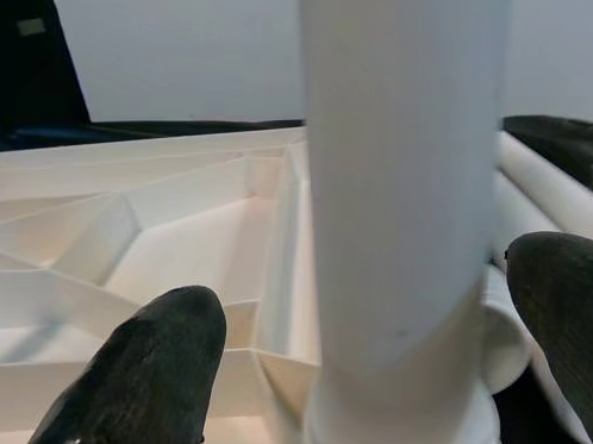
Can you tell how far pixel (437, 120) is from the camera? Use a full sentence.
Pixel (437, 120) sits 7.6 centimeters from the camera.
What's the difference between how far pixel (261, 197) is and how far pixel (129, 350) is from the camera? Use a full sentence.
Relative to pixel (129, 350), pixel (261, 197) is further back by 32.9 centimeters.
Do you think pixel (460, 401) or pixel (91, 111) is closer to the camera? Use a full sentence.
Looking at pixel (460, 401) and pixel (91, 111), the camera sits closer to pixel (460, 401).
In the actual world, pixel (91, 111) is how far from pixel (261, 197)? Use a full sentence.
Measured point to point, pixel (91, 111) and pixel (261, 197) are 43.6 centimeters apart.
